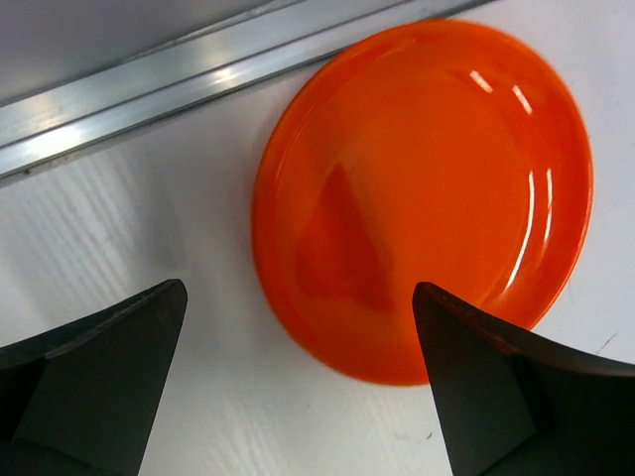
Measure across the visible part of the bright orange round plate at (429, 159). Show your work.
Actual size ≈ 15.0 cm
Edges: (261, 280), (579, 115)
Apparent size = √((579 − 261)² + (280 − 115)²) = 358 px
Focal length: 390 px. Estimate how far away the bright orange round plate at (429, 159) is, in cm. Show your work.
Distance from the camera = focal length × actual size ÷ apparent size = 390 × 15.0 ÷ 358 = 16.3 cm
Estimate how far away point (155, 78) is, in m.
0.145
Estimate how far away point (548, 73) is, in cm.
15.5
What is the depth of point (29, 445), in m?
0.069
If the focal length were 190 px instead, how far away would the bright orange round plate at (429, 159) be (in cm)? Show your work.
Distance from the camera = focal length × actual size ÷ apparent size = 190 × 15.0 ÷ 358 = 8.0 cm
